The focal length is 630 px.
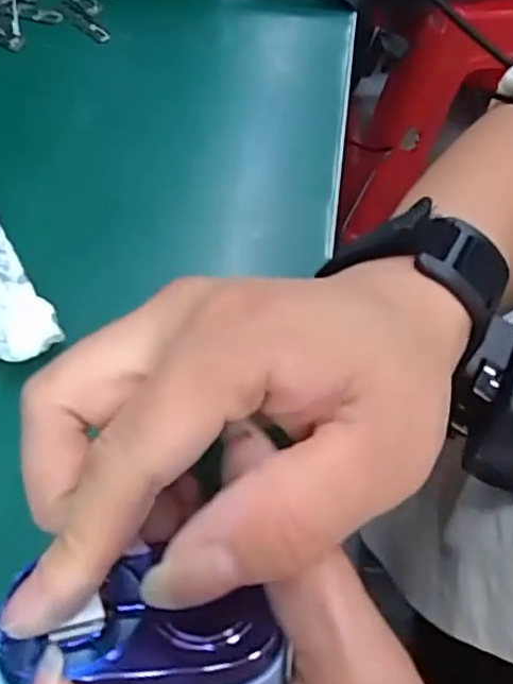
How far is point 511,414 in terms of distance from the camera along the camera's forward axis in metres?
0.208

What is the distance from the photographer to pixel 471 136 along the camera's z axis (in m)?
0.307

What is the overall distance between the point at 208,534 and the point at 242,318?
0.157 feet

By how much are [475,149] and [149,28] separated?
190mm

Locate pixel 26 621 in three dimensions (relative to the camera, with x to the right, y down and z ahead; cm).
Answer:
(-5.1, 5.8, 15.1)

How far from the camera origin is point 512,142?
0.287m

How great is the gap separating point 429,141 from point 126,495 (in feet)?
2.930

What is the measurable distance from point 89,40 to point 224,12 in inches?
3.21

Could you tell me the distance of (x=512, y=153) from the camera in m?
0.284

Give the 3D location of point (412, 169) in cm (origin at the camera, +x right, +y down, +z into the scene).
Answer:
(23.7, -27.3, 95.2)

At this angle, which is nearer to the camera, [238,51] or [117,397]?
[117,397]

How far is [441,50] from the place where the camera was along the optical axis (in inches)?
30.73

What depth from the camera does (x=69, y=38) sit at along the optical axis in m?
0.326

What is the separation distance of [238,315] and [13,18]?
281 mm

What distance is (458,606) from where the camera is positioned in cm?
26.0

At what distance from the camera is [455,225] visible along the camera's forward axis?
0.712 feet

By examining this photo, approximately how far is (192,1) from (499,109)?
0.183 m

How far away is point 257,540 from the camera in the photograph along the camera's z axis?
0.472ft

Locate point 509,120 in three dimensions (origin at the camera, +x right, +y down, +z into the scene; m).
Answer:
(0.120, -0.109, 0.295)
